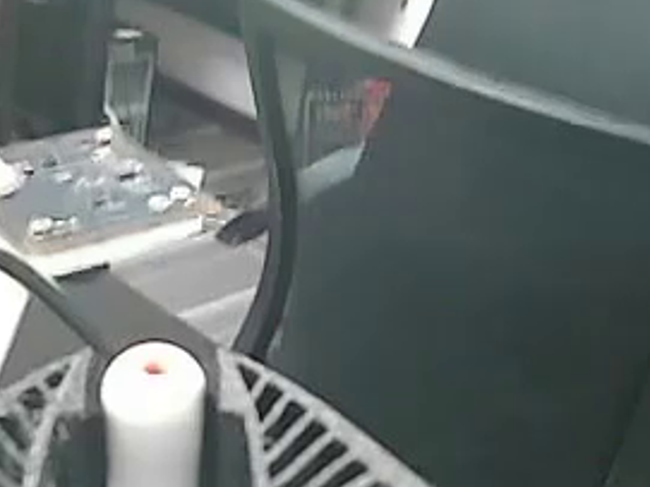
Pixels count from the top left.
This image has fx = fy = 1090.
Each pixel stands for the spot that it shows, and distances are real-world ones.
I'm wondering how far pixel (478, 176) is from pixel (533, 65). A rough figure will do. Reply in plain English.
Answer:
Around 10 cm, point to point.
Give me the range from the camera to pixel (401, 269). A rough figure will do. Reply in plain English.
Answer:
It's about 88 cm away.
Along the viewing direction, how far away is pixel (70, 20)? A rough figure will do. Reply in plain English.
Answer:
Close to 241 cm.
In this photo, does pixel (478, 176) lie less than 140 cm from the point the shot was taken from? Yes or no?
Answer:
Yes.
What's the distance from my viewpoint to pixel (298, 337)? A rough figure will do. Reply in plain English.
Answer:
About 96 cm from the camera.
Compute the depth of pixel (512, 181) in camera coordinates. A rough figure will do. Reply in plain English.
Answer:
Depth: 80 cm.
